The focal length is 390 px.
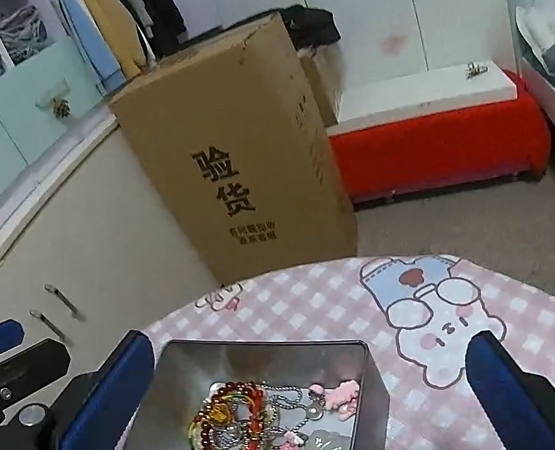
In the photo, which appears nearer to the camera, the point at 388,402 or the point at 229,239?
the point at 388,402

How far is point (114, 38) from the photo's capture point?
38.92 inches

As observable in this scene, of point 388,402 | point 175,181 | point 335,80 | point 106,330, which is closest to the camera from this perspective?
point 388,402

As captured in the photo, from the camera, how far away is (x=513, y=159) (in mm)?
1160

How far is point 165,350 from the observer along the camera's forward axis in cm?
25.3

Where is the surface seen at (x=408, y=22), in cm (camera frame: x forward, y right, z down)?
(125.4, 47.5, -76.4)

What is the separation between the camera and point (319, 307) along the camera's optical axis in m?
0.313

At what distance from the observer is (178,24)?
125.2 cm

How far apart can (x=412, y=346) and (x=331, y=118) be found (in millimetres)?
1116

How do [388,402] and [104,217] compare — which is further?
[104,217]

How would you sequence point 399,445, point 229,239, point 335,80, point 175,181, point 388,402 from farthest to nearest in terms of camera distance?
point 335,80, point 229,239, point 175,181, point 388,402, point 399,445

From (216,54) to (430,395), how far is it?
2.547ft

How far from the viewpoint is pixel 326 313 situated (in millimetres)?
305

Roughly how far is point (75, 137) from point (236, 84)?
0.493 m

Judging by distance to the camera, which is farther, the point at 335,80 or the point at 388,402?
the point at 335,80

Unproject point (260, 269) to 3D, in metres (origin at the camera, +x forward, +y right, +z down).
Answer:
(1.227, -0.055, 0.140)

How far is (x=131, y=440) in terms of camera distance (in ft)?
0.671

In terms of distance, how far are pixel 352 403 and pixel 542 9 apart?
1.509 meters

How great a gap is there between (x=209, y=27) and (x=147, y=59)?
334 mm

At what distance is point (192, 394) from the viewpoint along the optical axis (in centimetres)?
26.7

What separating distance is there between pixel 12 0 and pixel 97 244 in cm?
82.2

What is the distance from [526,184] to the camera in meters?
1.218

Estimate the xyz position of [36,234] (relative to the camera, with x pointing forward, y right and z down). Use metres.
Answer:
(0.718, -0.518, 0.020)
